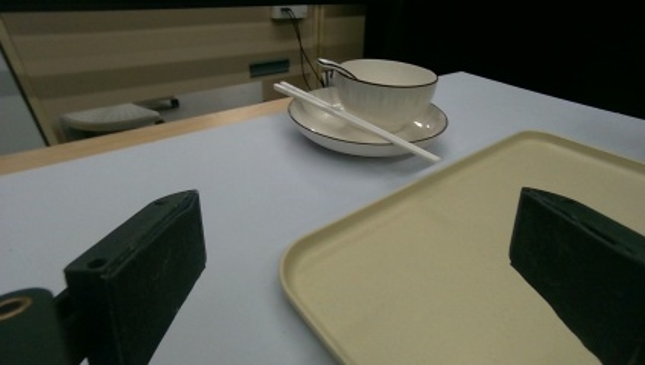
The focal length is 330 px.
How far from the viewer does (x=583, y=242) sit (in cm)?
6.9

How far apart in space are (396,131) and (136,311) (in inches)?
13.85

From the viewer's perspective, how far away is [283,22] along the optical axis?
142.1cm

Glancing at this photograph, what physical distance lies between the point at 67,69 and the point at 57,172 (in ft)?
3.36

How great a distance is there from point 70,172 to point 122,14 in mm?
1032

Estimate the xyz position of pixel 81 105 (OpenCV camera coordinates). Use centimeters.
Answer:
(-83.9, -26.8, 113.8)

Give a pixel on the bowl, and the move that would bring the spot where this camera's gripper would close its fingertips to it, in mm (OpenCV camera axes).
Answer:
(385, 90), offset (52, -98, 211)

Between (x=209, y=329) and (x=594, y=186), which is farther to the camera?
(x=594, y=186)

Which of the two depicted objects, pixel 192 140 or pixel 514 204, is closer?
pixel 514 204

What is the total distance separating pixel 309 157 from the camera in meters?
0.34

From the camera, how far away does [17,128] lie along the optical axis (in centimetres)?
105.0

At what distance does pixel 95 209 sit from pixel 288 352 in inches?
7.70

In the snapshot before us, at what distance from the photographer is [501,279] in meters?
0.21

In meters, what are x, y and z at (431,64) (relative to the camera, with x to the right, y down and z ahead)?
(0.384, -0.420, 1.168)

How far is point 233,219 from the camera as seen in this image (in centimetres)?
25.5

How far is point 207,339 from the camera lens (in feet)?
0.56

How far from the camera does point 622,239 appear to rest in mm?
65

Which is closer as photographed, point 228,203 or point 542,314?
point 542,314
